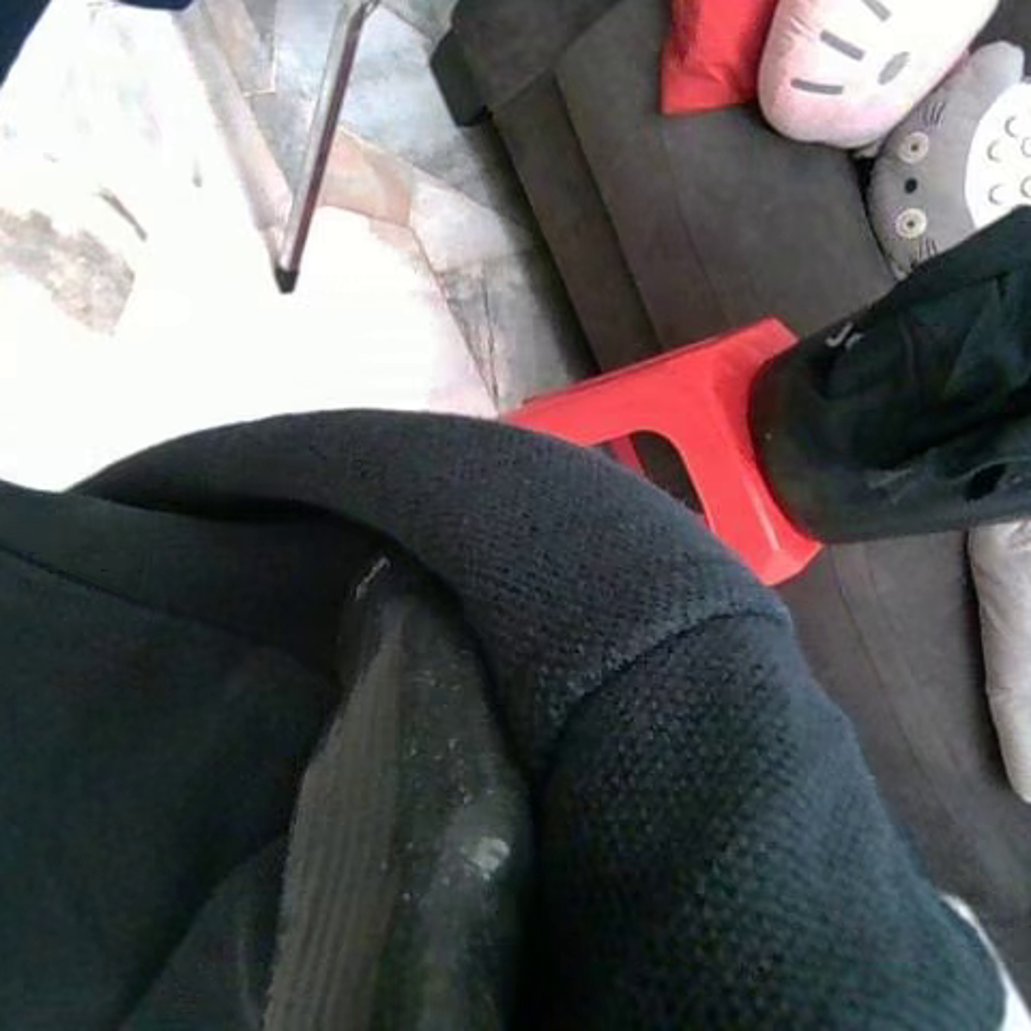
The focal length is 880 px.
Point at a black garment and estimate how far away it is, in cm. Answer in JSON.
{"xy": [948, 409], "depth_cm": 72.6}
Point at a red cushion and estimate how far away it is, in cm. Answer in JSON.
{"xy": [714, 44], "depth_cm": 98.9}
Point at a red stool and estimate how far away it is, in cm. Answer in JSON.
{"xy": [684, 396], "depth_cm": 90.7}
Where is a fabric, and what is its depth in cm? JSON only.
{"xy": [847, 65], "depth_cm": 94.1}
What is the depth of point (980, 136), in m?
1.120
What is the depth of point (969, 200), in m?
1.137
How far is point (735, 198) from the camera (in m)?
1.076
